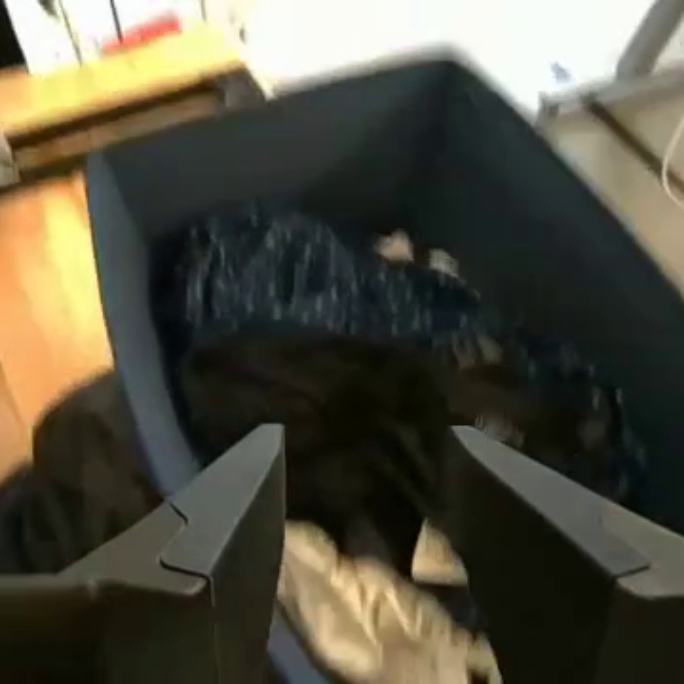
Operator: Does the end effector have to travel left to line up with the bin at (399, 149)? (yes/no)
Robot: no
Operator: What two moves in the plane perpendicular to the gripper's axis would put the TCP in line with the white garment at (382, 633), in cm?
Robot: Aligning the claw with the white garment at (382, 633) in the gripper's own frame takes 3.4 cm right and 22.3 cm down.
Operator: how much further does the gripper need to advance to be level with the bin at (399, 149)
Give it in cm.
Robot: The fingertips would come level with the bin at (399, 149) after a forward move of 40.0 cm.
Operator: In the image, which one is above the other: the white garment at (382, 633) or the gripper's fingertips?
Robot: In the image, the gripper's fingertips are above the white garment at (382, 633).
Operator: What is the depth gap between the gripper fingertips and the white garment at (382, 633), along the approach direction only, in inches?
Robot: The gripper's remaining advance to be level with the white garment at (382, 633) is 6.9 in.
